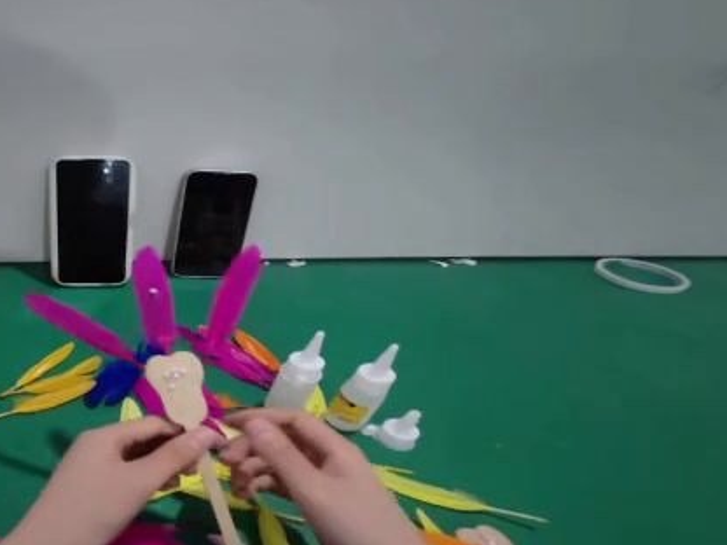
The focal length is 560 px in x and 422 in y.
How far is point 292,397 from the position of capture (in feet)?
1.328

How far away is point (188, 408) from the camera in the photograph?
0.901ft

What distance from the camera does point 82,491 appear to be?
21.1 cm

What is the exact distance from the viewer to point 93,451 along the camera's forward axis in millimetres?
234

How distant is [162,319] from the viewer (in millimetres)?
286

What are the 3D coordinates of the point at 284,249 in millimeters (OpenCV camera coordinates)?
(-83, -39, 703)

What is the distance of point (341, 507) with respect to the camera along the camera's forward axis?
10.39 inches

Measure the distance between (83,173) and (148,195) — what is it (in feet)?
0.236

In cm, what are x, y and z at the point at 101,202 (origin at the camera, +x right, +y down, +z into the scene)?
(-23.5, -10.0, 52.5)

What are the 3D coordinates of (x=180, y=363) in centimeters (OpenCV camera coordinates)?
(-8.2, 5.8, 27.5)

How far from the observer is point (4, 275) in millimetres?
528

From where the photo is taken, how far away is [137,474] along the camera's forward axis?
23.1cm

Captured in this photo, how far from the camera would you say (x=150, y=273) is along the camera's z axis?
28.6 centimetres
